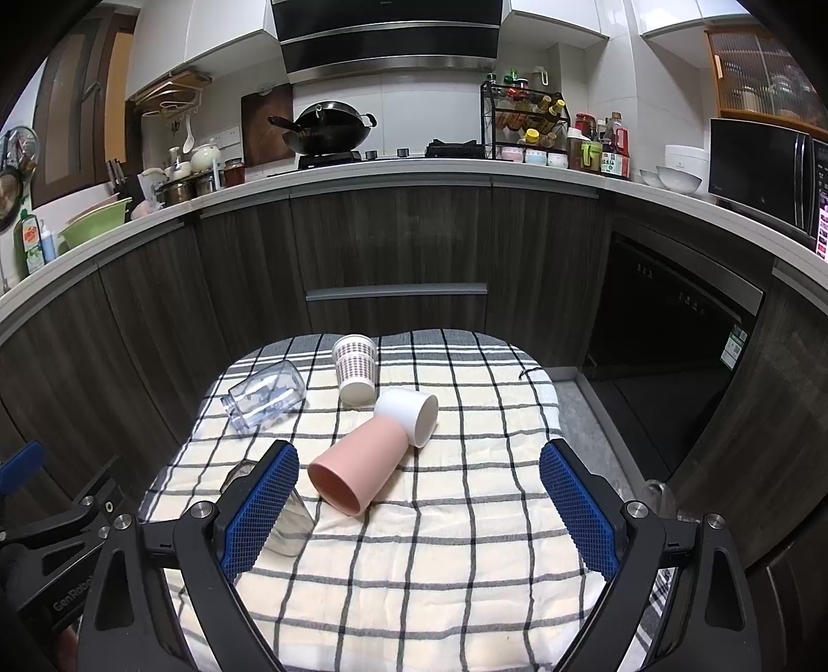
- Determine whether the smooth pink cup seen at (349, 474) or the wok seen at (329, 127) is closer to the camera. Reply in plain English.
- When the smooth pink cup seen at (349, 474) and the wok seen at (329, 127) are compared by distance to the camera, the closer is the smooth pink cup.
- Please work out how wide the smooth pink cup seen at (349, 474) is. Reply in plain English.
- The estimated width of the smooth pink cup seen at (349, 474) is 6.5 cm.
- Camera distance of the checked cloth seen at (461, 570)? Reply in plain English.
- The estimated depth of the checked cloth seen at (461, 570) from the camera is 25.6 cm.
